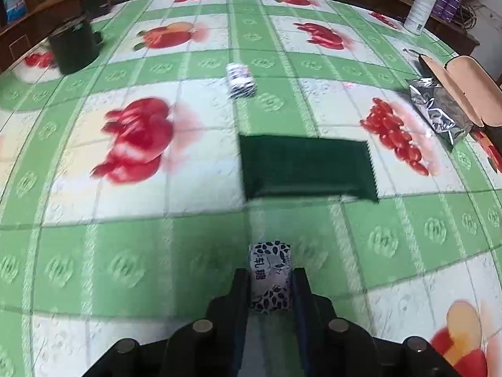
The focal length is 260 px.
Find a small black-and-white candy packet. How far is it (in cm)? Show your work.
Location: (269, 276)
Edge pixels: (269, 241), (272, 311)
Size in the image = √((272 - 269)² + (311 - 241)²) = 70 px
Actual size ≈ 3.4 cm
Depth = focal length · actual size / size in the image = 260 · 3.4 / 70 = 12.6 cm
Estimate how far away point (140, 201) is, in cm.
14.3
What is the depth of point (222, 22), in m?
0.280
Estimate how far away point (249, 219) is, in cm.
14.7
